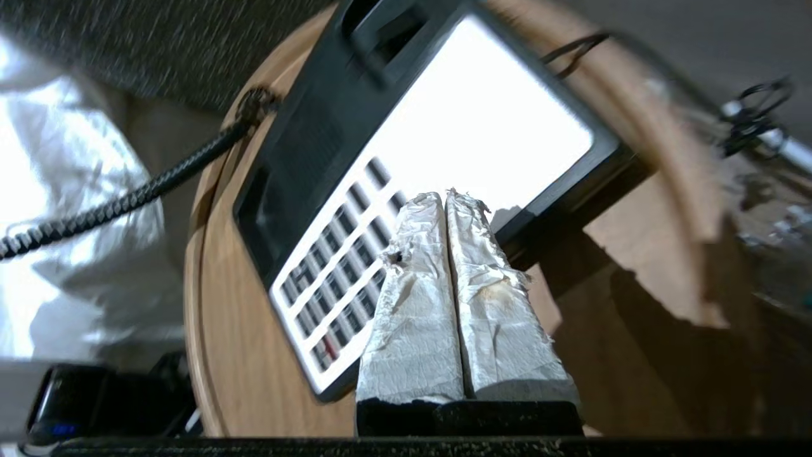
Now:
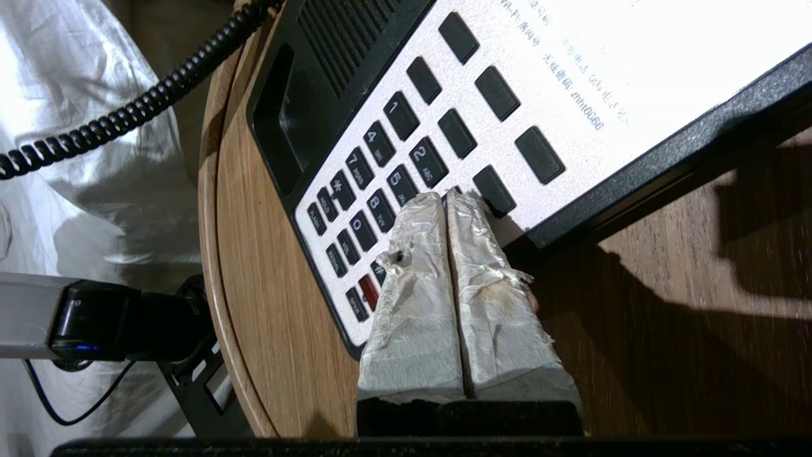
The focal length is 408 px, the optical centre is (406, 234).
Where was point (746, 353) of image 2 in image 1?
[580, 367]
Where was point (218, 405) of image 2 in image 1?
out of view
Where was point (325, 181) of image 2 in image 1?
[295, 263]
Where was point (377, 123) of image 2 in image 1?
[330, 222]
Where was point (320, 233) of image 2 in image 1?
[290, 305]
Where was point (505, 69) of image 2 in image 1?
[408, 191]
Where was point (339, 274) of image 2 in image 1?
[306, 335]
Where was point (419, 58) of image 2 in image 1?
[356, 181]
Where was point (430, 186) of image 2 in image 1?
[367, 266]
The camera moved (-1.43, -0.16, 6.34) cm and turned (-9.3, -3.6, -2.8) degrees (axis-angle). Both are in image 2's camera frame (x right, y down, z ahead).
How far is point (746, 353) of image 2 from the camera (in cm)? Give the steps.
In image 1: (580, 367)
Lens distortion: small
Corrected for the turn = (580, 367) rotated by (9.3, 3.6, 2.8) degrees = (598, 308)
Parallax in x = 598 - 746 = -148 px
Pixels from centre = 598 - 406 = 192 px
Depth = (focal length * move right - pixels from centre * move ahead) / parallax = (408 * (-1.43) - 192 * 6.34) / (-148) = (-583.44 - 1217.28) / (-148) = -1800.72 / (-148) = 12.2 cm
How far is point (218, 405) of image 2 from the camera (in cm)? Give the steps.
In image 1: out of view, so can't triangulate
Depth by eye ≈ 50.4 cm
